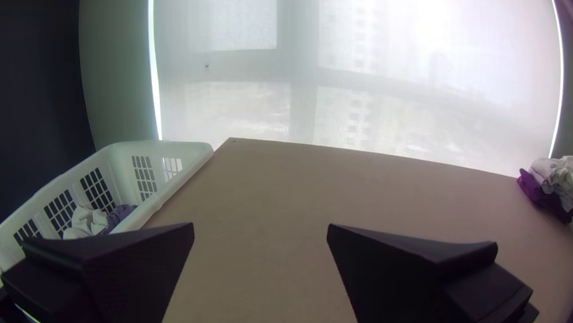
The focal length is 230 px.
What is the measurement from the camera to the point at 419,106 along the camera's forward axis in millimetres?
640

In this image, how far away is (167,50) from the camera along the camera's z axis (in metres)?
0.660

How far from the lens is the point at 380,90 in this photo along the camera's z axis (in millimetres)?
643

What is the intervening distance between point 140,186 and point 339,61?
70.9 cm

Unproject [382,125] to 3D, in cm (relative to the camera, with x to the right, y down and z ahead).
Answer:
(31.3, -11.7, 69.0)

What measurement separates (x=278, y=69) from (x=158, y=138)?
562 mm

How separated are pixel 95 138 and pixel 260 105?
3.091ft

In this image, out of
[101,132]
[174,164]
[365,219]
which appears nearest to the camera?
[365,219]

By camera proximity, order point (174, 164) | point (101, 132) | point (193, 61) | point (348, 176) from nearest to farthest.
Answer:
point (348, 176) → point (174, 164) → point (193, 61) → point (101, 132)

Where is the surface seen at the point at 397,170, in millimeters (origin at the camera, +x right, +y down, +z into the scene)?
(254, 19, 479)

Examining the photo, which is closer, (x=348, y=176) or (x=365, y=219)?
(x=365, y=219)

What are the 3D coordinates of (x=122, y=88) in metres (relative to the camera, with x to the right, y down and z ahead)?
(-0.685, -0.324, 0.751)

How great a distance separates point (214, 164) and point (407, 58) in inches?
24.89

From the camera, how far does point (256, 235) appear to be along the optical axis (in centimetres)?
28.8

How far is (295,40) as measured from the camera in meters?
0.612

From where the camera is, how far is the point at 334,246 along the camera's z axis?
0.102 metres

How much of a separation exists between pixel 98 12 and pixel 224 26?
0.680 metres

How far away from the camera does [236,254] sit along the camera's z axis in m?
0.254

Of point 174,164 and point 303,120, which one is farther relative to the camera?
point 303,120

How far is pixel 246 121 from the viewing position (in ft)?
2.451

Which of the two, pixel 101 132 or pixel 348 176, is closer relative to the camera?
pixel 348 176

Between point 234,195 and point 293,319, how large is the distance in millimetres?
229

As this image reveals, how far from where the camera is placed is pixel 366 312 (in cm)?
7.0
